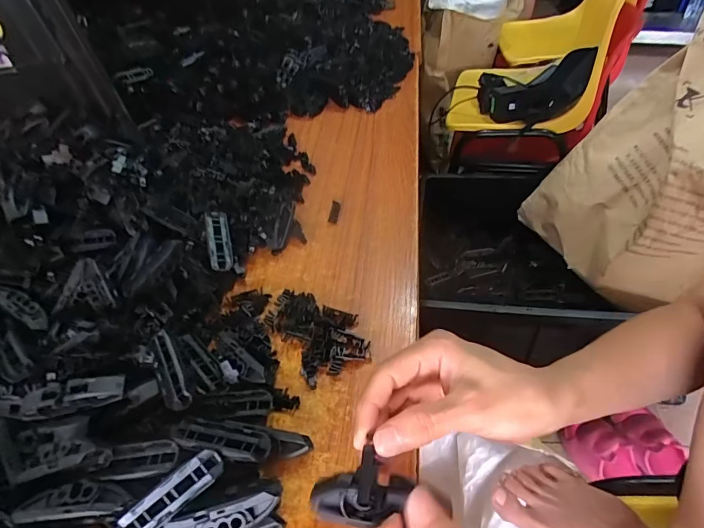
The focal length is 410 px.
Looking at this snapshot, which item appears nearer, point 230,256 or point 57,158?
point 230,256

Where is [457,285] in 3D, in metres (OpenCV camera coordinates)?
(0.225, 0.045, 0.855)

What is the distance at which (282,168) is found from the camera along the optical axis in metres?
0.573

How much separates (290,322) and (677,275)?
2.309 ft

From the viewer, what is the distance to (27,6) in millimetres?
473

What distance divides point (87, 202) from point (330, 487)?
433mm

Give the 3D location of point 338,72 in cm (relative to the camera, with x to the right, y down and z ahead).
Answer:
(-2.2, -34.1, 73.1)

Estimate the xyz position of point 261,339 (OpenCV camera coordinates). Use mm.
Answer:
(-81, 68, 377)

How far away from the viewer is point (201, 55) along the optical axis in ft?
2.664

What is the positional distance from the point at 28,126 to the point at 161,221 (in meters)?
0.241

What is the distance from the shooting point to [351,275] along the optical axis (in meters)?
0.426

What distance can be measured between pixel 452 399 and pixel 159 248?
346 millimetres

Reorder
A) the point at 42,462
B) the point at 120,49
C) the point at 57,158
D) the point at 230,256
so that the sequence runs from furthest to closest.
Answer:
the point at 120,49
the point at 57,158
the point at 230,256
the point at 42,462

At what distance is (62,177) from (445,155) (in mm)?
1205

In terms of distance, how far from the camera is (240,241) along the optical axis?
1.479 feet

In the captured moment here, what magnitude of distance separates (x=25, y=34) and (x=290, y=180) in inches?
12.85

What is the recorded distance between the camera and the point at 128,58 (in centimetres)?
80.2

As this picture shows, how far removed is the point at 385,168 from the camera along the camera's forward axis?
21.52 inches

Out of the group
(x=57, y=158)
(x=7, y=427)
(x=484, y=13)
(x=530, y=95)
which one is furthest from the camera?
(x=484, y=13)

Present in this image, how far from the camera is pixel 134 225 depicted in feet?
1.530

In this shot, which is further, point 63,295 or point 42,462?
point 63,295

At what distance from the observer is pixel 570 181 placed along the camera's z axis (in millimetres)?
834

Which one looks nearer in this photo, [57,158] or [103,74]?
[57,158]
